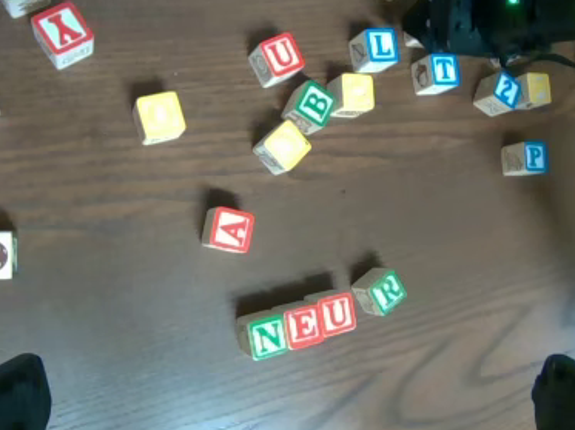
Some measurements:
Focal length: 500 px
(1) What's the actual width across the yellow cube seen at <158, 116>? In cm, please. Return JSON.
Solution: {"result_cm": 3.2}
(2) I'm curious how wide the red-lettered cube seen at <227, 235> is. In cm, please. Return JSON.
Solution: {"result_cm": 3.6}
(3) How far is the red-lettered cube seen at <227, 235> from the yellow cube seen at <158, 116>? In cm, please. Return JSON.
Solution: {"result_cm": 9.9}
